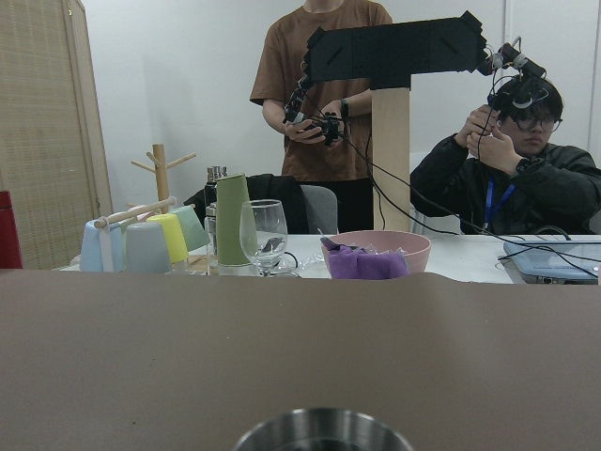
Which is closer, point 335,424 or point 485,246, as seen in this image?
point 335,424

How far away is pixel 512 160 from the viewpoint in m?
1.130

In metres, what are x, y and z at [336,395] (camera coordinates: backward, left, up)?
(-0.330, -0.027, -0.126)

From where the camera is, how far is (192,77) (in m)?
2.529

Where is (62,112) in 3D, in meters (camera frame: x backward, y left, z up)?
(-1.729, 0.947, 0.460)

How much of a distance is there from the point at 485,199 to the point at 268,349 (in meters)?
1.171

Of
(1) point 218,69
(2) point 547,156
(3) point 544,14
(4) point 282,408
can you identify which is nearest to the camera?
(4) point 282,408

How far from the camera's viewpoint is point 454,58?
3.410 feet

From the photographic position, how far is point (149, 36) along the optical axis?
8.244ft

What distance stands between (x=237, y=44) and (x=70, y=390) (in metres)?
2.404

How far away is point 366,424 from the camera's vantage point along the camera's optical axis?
0.969 ft

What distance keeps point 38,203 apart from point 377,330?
1.621 m

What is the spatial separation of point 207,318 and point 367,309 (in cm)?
17.7

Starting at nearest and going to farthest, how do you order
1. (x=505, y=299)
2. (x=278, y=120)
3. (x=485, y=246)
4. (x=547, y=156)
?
(x=505, y=299) < (x=485, y=246) < (x=547, y=156) < (x=278, y=120)

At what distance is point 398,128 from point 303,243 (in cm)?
39.4

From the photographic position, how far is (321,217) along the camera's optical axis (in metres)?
1.416

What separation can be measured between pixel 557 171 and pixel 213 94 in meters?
1.930

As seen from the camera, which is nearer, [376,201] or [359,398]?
[359,398]

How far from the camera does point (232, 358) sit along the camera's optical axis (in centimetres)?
39.3

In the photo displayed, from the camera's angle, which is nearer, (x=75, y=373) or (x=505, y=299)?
(x=75, y=373)

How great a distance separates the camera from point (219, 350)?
1.331 feet

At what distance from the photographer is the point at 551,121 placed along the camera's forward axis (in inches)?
51.43

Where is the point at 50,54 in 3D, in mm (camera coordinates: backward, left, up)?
(-1669, 963, 668)
